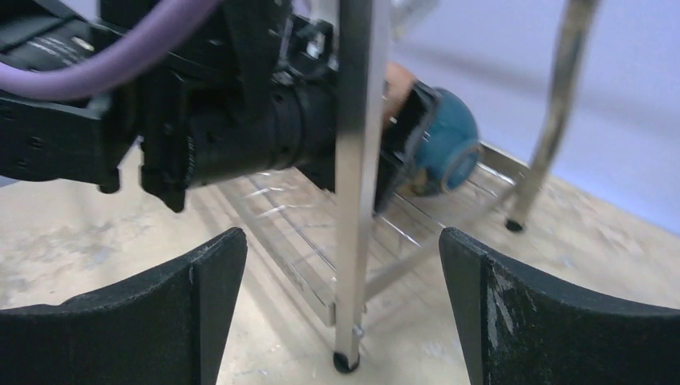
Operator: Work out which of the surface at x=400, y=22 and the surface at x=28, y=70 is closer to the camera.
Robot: Measured from the camera, the closer of the surface at x=400, y=22 and the surface at x=28, y=70 is the surface at x=28, y=70.
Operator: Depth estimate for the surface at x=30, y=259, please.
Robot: The scene depth at the surface at x=30, y=259 is 392 mm.
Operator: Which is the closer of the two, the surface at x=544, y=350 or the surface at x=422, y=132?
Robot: Comparing the surface at x=544, y=350 with the surface at x=422, y=132, the nearer to the camera is the surface at x=544, y=350.
